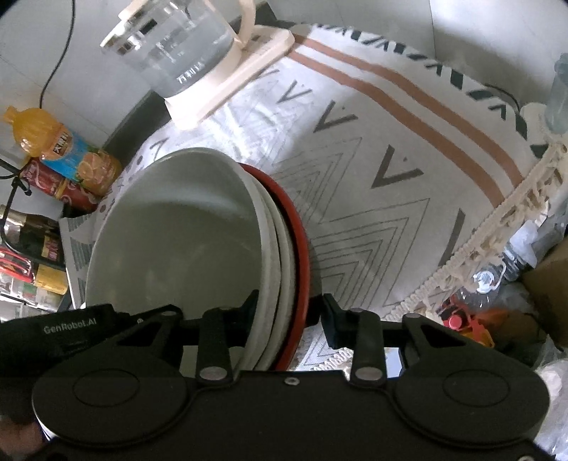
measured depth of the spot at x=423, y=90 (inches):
8
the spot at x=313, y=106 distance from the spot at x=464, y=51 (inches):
31
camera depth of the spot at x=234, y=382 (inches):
2
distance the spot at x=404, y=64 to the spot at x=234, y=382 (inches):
12
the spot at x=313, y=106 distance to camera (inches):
10
